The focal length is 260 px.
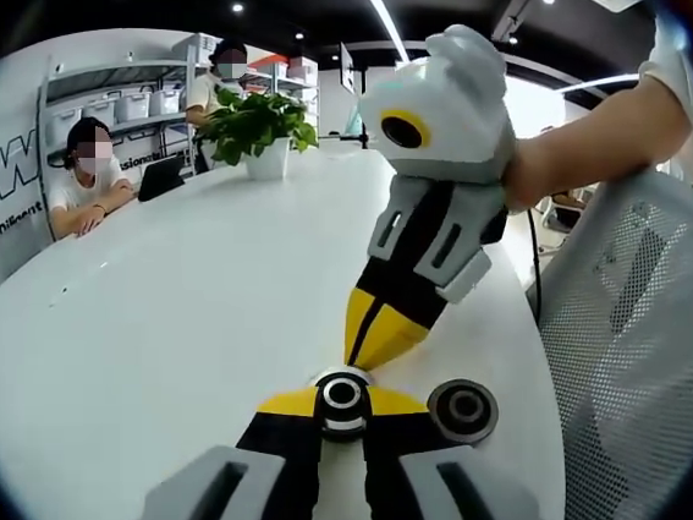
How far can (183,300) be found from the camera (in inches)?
8.47

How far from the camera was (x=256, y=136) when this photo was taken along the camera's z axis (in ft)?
2.10

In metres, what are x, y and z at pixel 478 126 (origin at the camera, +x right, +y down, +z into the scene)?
(0.059, -0.061, 0.094)

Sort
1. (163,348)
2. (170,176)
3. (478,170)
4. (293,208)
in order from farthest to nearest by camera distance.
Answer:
(170,176), (293,208), (163,348), (478,170)

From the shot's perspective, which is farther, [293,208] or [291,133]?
[291,133]

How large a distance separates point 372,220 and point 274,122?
470mm

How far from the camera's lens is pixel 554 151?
0.440 feet

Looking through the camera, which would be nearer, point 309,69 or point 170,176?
point 170,176

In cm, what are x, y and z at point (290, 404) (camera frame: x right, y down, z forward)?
(-2.2, 5.6, 8.8)

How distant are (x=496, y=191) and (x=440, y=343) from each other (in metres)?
0.11

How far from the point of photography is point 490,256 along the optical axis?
296mm

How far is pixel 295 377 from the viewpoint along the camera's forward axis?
148 mm

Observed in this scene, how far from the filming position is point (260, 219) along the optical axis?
409 millimetres

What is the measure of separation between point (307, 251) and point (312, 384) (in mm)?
196

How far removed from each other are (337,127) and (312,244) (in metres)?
5.63

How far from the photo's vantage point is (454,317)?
0.20 m

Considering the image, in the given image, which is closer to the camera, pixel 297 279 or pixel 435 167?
pixel 435 167

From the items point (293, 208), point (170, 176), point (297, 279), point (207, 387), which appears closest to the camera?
point (207, 387)

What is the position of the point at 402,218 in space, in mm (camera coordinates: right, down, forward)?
(34, -26, 155)

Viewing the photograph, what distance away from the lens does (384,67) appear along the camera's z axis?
14.938ft

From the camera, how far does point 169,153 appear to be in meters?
2.15

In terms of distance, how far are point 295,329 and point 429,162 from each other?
0.485 ft

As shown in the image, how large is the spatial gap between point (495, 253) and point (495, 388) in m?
0.22
